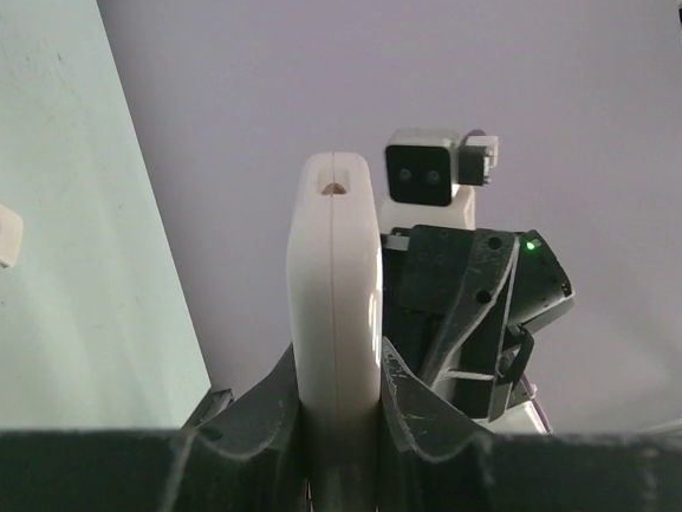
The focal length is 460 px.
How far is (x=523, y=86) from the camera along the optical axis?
0.779 m

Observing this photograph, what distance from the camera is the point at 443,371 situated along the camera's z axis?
8.23 inches

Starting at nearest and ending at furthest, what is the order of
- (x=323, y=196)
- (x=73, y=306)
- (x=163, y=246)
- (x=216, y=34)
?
(x=323, y=196)
(x=73, y=306)
(x=163, y=246)
(x=216, y=34)

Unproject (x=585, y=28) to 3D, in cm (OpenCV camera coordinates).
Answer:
(41.0, -38.0, 77.2)

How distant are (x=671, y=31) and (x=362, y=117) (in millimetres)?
544

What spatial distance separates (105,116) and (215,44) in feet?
0.791

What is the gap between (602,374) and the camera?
32.87 inches

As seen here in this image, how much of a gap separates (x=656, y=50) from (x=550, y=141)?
233 millimetres

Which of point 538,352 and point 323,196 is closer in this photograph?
point 323,196

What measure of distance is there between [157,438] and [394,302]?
0.777 feet

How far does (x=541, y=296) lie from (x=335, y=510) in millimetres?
247

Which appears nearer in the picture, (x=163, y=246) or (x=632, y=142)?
(x=163, y=246)

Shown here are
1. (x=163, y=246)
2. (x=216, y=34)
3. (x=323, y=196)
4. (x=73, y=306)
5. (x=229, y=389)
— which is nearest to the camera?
(x=323, y=196)

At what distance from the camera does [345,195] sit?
0.098m

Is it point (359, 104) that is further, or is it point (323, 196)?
point (359, 104)

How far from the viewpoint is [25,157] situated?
42.0cm

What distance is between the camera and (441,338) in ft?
0.700

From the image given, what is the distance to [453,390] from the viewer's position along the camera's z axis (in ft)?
0.779

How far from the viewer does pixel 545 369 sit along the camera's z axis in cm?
83.1

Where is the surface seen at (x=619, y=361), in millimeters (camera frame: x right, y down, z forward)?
(516, 195, 833)

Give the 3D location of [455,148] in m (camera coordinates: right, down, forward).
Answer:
(0.068, -0.064, 0.274)

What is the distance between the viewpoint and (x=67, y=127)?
1.671 feet

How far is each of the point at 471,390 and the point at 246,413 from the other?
0.181m
